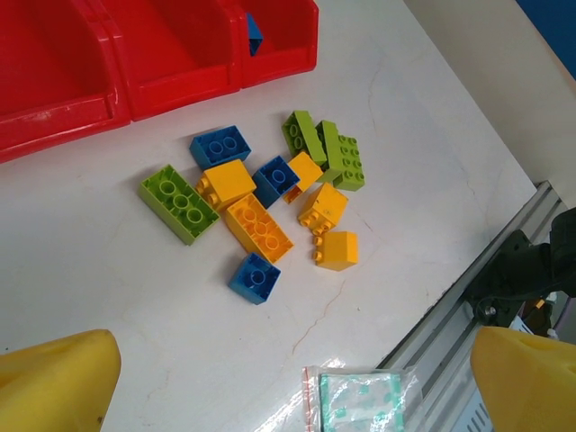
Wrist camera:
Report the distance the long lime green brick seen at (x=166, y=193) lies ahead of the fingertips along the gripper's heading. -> 8.2 in.
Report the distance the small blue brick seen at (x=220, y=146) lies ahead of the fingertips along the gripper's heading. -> 10.1 in.
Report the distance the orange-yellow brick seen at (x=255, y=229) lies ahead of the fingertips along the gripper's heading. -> 8.3 in.
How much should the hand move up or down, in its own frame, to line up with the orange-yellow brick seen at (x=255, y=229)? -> Down by 3.0 in.
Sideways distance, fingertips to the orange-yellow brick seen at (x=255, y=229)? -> Left by 1.3 in.
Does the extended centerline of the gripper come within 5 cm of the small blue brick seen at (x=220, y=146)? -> No.
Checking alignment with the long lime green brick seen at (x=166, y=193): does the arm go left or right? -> Left.
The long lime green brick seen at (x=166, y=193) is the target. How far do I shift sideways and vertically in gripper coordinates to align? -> Left by 4.2 in, then down by 1.6 in.
